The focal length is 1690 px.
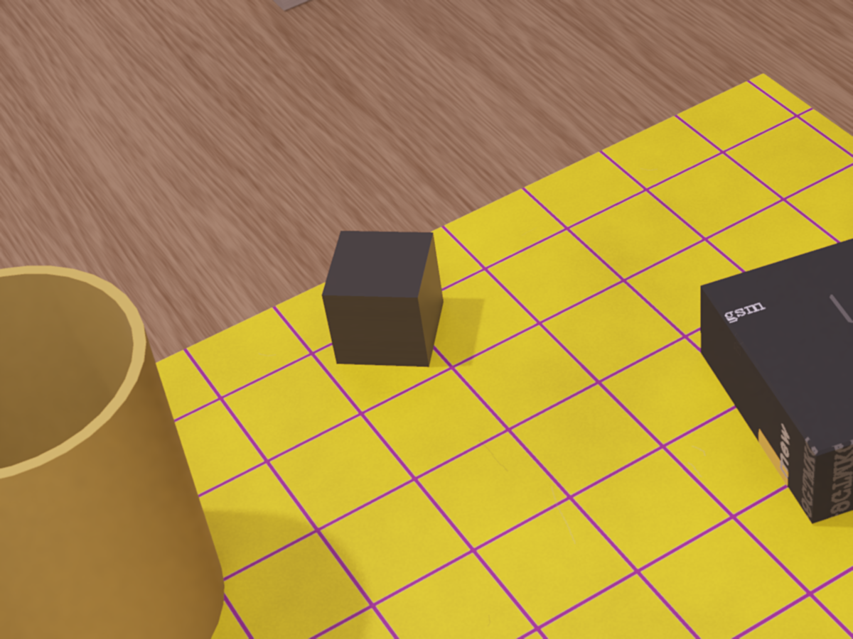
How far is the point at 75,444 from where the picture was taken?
0.386m

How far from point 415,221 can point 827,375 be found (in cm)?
121.5

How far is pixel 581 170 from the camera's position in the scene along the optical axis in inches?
23.23

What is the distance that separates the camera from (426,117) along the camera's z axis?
1.792m

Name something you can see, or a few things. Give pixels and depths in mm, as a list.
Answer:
- cube [383,298]: 510 mm

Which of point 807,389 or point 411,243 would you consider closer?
point 807,389

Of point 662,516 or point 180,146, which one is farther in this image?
point 180,146

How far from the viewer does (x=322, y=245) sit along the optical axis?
1.660m

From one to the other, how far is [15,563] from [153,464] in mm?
40

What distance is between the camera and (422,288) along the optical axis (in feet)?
1.688

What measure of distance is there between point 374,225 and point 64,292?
1.241 meters

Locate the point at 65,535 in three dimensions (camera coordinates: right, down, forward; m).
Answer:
(-0.086, 0.051, 0.400)

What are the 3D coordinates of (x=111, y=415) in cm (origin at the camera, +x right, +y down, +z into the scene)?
(-7.3, 2.2, 39.2)

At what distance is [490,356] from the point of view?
0.529 m

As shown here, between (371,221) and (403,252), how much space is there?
1.158m

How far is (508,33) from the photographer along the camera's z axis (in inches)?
74.33

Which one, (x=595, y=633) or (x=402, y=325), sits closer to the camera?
(x=595, y=633)

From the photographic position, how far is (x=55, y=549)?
1.317 feet
